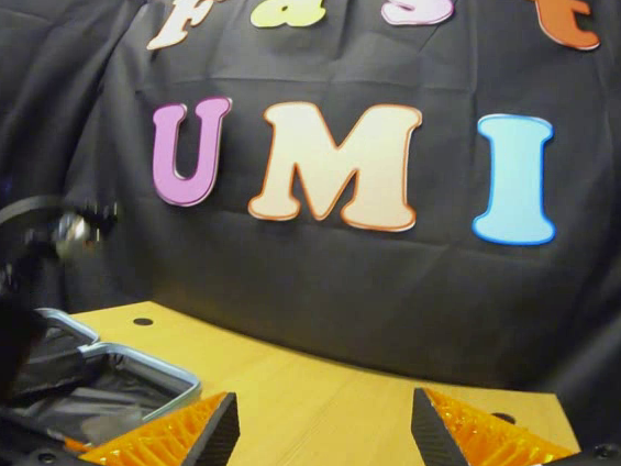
estimated depth of the surface at (x=252, y=310) (cm) = 82.7
estimated depth of the surface at (x=611, y=198) (cm) = 56.5
depth excess of the surface at (x=265, y=14) over the surface at (x=559, y=454) (cm) = 78.3
